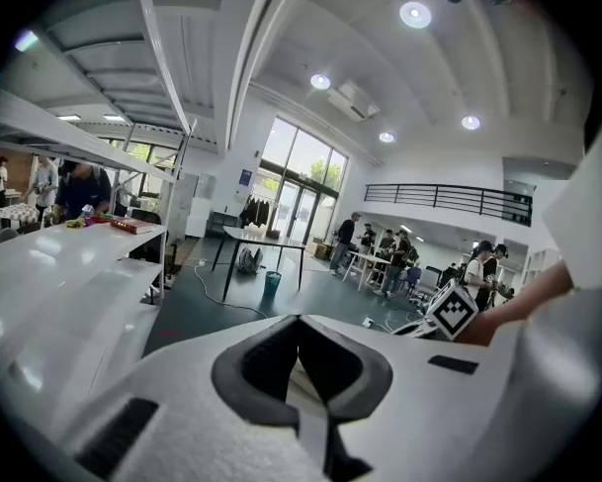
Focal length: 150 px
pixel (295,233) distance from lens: 560 cm.
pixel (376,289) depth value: 337 cm.
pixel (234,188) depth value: 401 cm.
